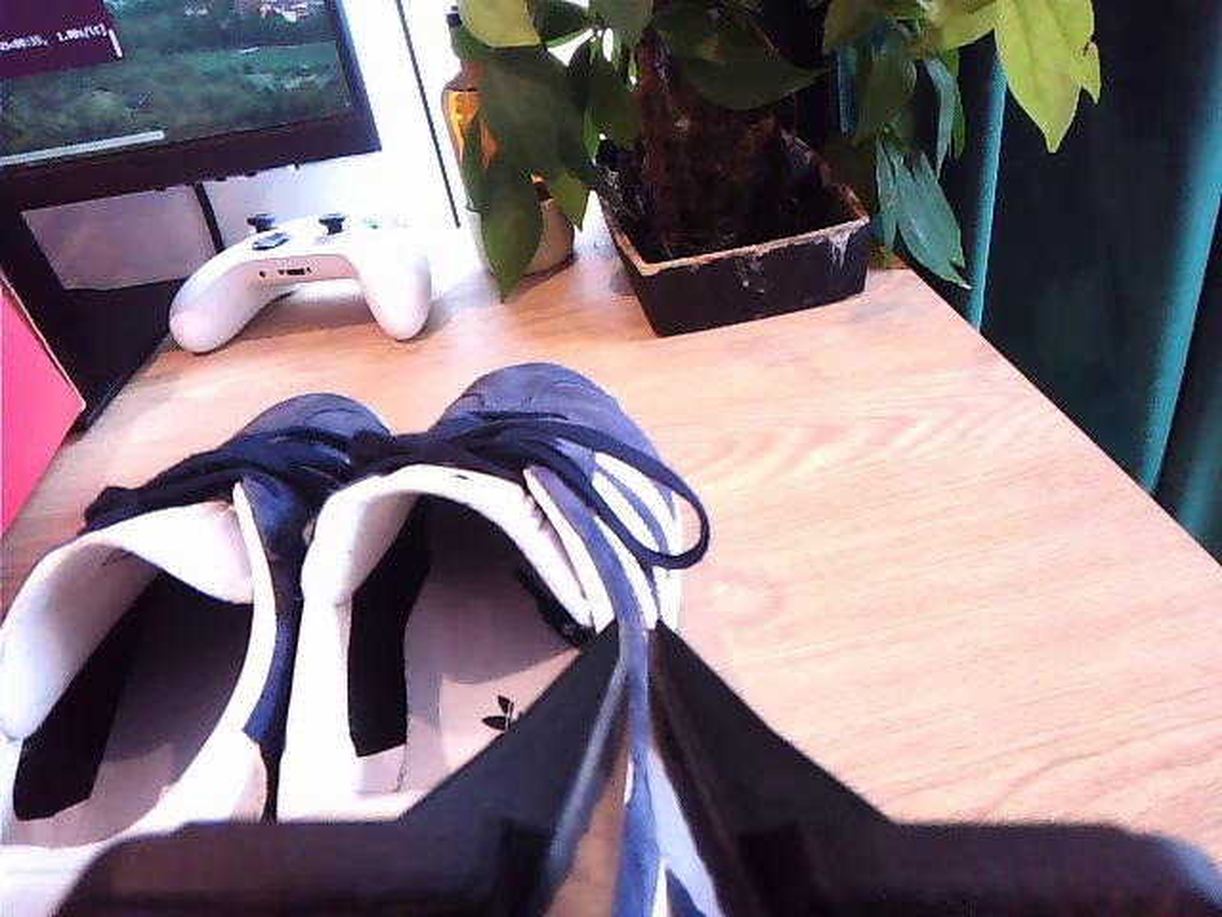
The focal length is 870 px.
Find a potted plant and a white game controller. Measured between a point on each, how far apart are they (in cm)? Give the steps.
Potted plant: at (736, 172), depth ≈ 48.7 cm
White game controller: at (308, 268), depth ≈ 50.3 cm
Gap across the image ≈ 25.0 cm
Depth gap = 50.3 - 48.7 = 1.6 cm
Distance = √(gap across the image² + depth gap²) = √(25.0² + 1.6²) = 25.1 cm
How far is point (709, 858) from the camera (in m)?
0.08
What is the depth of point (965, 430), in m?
0.35
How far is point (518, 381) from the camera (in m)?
0.34
